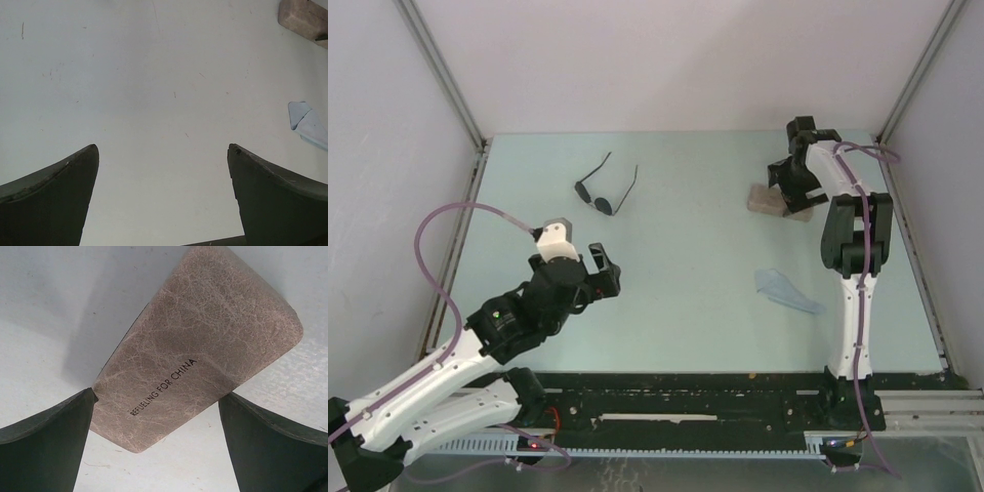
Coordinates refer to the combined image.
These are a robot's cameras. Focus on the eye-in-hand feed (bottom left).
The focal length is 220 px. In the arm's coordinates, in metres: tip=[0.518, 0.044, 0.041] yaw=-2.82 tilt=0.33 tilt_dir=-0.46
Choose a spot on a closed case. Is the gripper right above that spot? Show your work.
Closed case: pixel (197, 343)
Where the gripper would land: (156, 393)
Offset right in the picture ≈ 0.023 m
Offset up in the picture ≈ 0.048 m
Picture right, in the arm's axes = (cos(yaw), sin(yaw)) = (cos(-2.82), sin(-2.82)) = (-0.949, -0.316)
Picture up, in the arm's axes = (-sin(yaw), cos(yaw)) = (0.316, -0.949)
Move = offset right × picture right + offset up × picture up = 0.023 × (-0.949, -0.316) + 0.048 × (0.316, -0.949) = (-0.007, -0.053) m
New position = tip + move = (0.518, 0.044) + (-0.007, -0.053) = (0.511, -0.009) m
Length of the move = √((-0.007)² + (-0.053)²) = 0.053 m
Lined up (within 0.02 m)? 0.053 ≥ 0.02, so no
